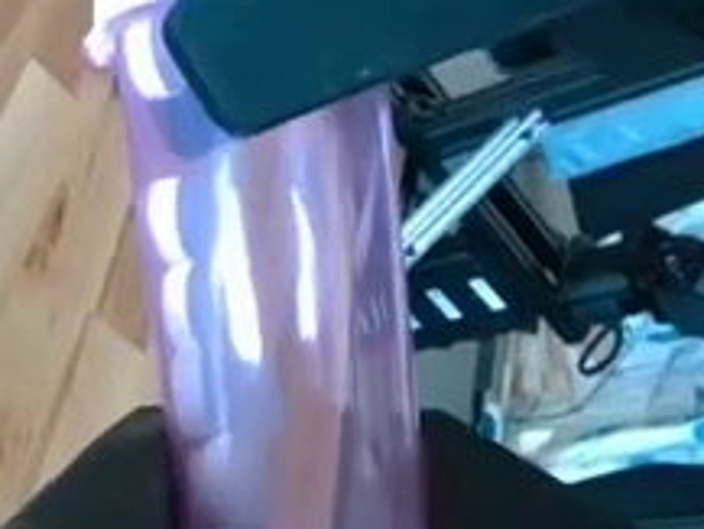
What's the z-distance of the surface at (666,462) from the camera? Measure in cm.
about 268.4 cm
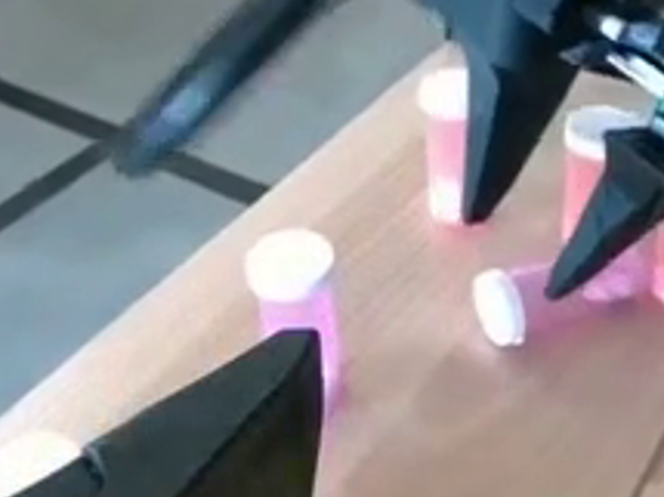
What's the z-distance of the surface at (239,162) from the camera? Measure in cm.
about 217.6 cm
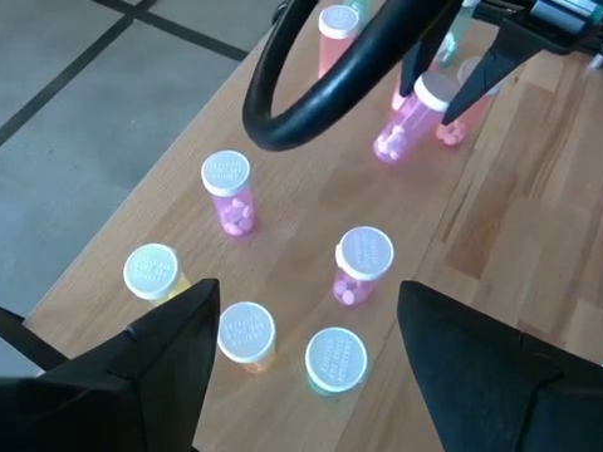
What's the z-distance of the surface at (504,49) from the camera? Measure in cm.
about 24.7 cm
